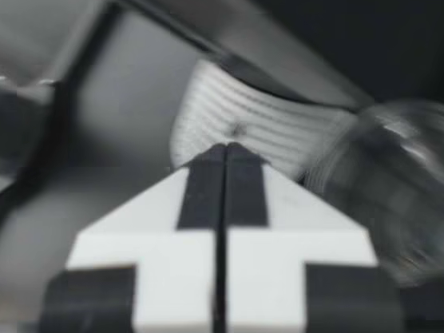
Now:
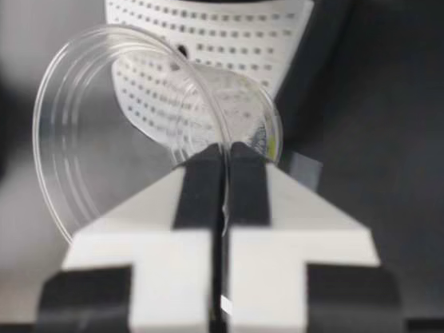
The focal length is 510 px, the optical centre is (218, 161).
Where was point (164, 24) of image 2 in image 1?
[233, 103]
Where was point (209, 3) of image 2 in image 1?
[273, 97]
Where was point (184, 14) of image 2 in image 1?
[251, 100]
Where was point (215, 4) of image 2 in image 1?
[277, 98]
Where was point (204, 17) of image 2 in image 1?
[266, 105]
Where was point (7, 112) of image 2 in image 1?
[69, 141]
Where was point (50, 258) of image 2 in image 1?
[54, 270]
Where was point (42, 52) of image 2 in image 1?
[121, 102]
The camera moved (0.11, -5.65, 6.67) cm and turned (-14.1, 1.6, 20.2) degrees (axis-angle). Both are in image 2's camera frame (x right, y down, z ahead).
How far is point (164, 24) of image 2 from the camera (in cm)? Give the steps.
Match in image 1: (233, 103)
Lens distortion: small
Corrected for the turn = (233, 103) rotated by (14.1, -1.6, -20.2) degrees = (174, -27)
Parallax in y = -27 − 24 = -51 px
Pixels from centre = -27 − 161 = -188 px
Depth = (focal length × move down − pixels from centre × move ahead) ÷ parallax = (510 × (-5.65) − (-188) × 6.67) ÷ (-51) = (-2881.5 − (-1253.96)) ÷ (-51) = -1627.54 ÷ (-51) = 31.9 cm
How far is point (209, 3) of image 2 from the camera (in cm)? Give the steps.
Match in image 1: (273, 97)
Lens distortion: small
Corrected for the turn = (273, 97) rotated by (14.1, -1.6, -20.2) degrees = (212, -48)
Parallax in y = -48 − 3 = -51 px
Pixels from centre = -48 − 161 = -209 px
Depth = (focal length × move down − pixels from centre × move ahead) ÷ parallax = (510 × (-5.65) − (-209) × 6.67) ÷ (-51) = (-2881.5 − (-1394.03)) ÷ (-51) = -1487.47 ÷ (-51) = 29.2 cm
